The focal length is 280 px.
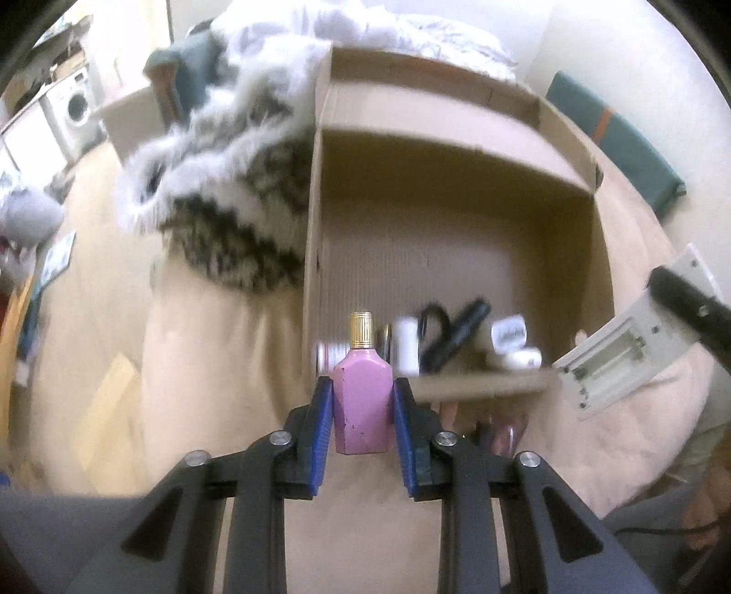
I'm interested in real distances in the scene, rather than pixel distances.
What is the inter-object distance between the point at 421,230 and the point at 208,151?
0.259 m

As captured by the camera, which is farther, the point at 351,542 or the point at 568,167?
the point at 568,167

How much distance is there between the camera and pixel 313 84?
213mm

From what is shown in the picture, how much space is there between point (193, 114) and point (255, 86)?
14.5 cm

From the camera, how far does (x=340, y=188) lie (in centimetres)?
25.2

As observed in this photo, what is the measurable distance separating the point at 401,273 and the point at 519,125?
283mm

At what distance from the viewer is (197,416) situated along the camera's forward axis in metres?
0.214

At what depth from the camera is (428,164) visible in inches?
8.39

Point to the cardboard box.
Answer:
[315,228]

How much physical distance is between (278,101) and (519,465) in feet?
1.054

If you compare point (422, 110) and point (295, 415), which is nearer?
point (295, 415)

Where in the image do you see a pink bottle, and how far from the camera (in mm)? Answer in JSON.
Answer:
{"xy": [362, 402], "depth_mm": 109}

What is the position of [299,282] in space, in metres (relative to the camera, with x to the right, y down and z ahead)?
(-0.064, -0.029, 0.282)

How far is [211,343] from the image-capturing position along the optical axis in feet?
0.813

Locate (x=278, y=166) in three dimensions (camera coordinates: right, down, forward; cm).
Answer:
(-7.9, -13.6, 23.2)

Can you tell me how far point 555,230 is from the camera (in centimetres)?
27.8

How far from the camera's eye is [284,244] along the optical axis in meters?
0.252

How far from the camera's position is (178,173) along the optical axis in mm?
229

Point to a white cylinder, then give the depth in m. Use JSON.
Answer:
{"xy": [406, 347], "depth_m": 0.250}

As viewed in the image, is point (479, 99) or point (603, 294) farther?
point (479, 99)
